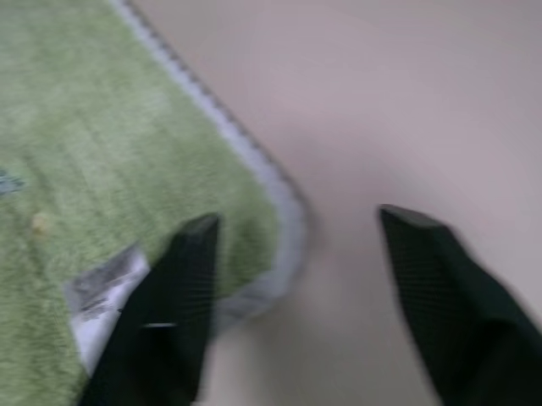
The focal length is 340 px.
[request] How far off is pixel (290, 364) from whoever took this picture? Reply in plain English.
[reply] The depth of pixel (290, 364) is 9.9 cm.
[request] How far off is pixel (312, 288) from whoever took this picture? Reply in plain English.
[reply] Pixel (312, 288) lies at roughly 11.9 cm from the camera.
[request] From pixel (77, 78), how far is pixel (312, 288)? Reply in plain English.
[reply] As the crow flies, pixel (77, 78) to pixel (312, 288) is 15.1 cm.
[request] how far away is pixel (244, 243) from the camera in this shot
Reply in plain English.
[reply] Looking through the camera, pixel (244, 243) is about 12.9 cm away.
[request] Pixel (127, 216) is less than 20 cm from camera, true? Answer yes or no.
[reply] yes
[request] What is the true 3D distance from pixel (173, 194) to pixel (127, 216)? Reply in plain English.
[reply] As the crow flies, pixel (173, 194) to pixel (127, 216) is 2.0 cm.
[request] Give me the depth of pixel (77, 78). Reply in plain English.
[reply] The range from the camera to pixel (77, 78) is 16.5 cm.
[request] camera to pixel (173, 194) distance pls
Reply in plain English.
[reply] Pixel (173, 194) appears at a camera distance of 13.8 cm.
